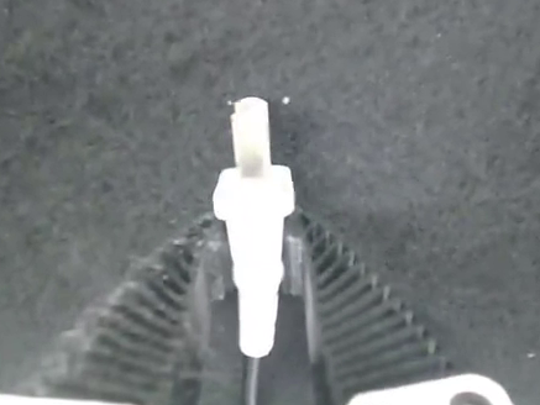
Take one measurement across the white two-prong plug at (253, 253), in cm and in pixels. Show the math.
True size ≈ 5.6 cm
Opposite edges: (253, 98), (253, 357)
Size in the image = 357 − 98 = 259 px
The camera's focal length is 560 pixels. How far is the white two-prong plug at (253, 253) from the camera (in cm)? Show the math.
Distance from the camera = focal length × true size / size in the image = 560 × 5.6 / 259 = 12.1 cm
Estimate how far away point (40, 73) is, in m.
0.114
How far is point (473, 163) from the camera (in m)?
0.126
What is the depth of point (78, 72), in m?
0.115
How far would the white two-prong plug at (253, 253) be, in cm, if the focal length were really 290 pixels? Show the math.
Distance from the camera = focal length × true size / size in the image = 290 × 5.6 / 259 = 6.3 cm
